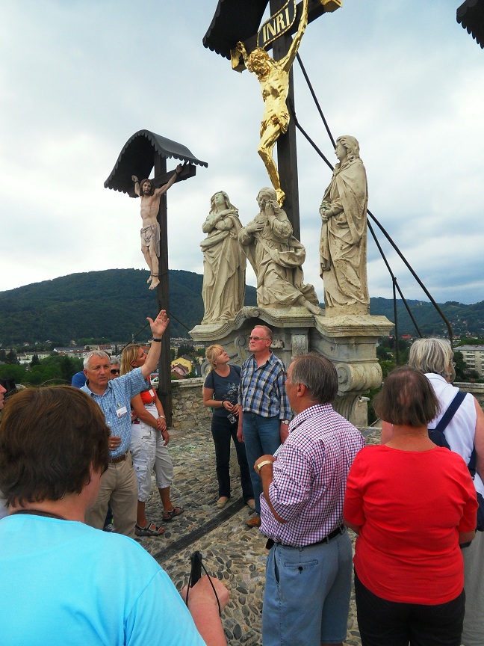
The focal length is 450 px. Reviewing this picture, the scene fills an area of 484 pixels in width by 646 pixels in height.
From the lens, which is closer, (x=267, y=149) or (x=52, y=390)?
(x=52, y=390)

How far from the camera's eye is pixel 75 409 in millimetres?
1051

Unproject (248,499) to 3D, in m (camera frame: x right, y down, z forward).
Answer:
(0.07, 1.83, 4.64)

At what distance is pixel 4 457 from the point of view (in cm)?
99

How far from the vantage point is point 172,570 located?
3453mm

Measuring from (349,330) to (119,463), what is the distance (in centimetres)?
316

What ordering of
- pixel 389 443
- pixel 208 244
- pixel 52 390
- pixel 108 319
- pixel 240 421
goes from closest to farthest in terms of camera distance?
1. pixel 52 390
2. pixel 389 443
3. pixel 240 421
4. pixel 208 244
5. pixel 108 319

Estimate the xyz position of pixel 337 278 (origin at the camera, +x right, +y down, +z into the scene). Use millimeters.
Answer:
(1228, -569, 5695)

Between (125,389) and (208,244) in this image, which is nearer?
(125,389)

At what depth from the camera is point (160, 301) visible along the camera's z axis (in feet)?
26.7

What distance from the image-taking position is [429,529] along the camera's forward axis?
159 cm

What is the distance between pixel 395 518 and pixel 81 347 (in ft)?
55.7

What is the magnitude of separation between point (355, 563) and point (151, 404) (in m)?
2.83

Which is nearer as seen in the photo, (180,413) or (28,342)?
(180,413)

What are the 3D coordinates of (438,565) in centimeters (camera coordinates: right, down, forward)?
(71, 88, 162)

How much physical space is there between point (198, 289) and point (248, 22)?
110 feet

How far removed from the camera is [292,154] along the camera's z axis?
22.1ft

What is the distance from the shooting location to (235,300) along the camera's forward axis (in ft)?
22.5

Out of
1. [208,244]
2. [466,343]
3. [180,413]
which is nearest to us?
[208,244]

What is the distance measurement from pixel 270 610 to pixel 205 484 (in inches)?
143

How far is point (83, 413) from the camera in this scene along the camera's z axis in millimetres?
1059

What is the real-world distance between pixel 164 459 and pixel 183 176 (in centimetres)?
521

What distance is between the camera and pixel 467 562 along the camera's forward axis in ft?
7.06
